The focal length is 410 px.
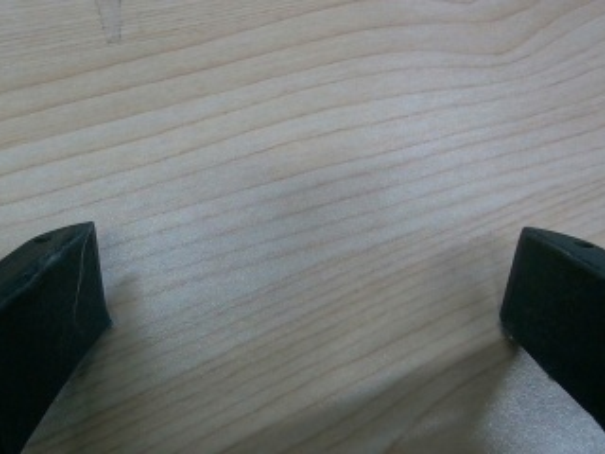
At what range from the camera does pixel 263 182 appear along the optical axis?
112 mm

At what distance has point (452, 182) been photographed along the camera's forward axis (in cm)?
11.7

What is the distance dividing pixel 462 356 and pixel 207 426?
0.197ft

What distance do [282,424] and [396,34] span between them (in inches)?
4.83

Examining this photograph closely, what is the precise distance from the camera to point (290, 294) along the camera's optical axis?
100 millimetres

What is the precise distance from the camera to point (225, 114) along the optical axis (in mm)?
120

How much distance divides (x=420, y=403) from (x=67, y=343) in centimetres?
7.4

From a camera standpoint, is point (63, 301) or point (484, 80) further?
point (484, 80)

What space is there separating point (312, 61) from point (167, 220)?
0.226 ft

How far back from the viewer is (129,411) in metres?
0.09

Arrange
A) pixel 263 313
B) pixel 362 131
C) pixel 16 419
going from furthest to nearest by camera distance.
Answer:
pixel 362 131 > pixel 263 313 > pixel 16 419

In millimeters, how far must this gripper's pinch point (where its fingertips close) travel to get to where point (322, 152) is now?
30

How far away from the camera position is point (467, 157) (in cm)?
12.1

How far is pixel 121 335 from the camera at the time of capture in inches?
3.65

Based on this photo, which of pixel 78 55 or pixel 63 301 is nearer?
pixel 63 301

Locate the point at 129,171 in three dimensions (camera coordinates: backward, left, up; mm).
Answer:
(-110, 48, 16)

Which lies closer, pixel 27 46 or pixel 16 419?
pixel 16 419

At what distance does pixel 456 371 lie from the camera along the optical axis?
0.10 metres

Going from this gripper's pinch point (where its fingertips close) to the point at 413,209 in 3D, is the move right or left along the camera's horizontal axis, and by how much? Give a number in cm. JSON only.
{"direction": "right", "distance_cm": 3.0}

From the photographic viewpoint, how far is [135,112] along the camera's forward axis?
0.12 metres

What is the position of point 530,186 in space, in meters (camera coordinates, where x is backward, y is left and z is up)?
(-0.118, -0.062, 0.011)

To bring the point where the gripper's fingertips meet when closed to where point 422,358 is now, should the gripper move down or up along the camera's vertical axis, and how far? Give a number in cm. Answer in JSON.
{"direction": "down", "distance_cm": 2.3}

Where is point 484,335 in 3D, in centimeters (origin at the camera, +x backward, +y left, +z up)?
(-10.1, -4.3, -2.6)

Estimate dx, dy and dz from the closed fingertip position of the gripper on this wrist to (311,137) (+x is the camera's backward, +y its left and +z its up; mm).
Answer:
(-5, -3, 33)

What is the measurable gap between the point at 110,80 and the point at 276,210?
68 millimetres

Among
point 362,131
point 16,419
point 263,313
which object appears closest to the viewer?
point 16,419
